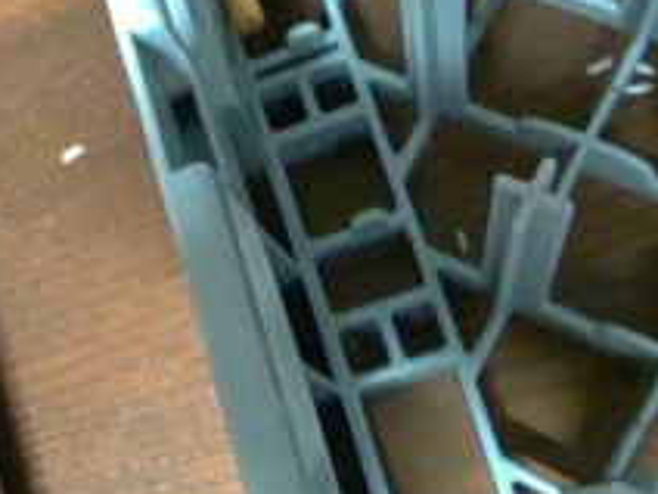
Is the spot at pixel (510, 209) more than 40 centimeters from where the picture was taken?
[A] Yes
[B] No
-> [B] No
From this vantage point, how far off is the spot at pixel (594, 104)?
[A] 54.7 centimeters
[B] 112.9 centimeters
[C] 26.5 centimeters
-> [C] 26.5 centimeters
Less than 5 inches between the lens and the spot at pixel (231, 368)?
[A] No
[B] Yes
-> [A] No
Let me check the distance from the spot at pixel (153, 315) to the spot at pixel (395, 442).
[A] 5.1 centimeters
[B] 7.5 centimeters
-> [B] 7.5 centimeters
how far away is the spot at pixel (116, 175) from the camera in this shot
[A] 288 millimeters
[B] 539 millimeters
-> [A] 288 millimeters
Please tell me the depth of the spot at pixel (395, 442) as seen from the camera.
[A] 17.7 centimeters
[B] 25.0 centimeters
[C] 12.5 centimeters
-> [B] 25.0 centimeters
